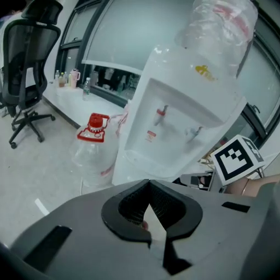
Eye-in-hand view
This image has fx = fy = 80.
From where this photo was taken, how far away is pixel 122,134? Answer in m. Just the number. 0.314
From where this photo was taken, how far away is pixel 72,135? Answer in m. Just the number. 0.825
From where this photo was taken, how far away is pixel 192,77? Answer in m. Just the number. 0.143
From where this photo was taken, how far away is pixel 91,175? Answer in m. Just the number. 0.438
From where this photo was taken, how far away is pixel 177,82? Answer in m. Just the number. 0.165
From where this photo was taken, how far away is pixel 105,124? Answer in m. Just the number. 0.427
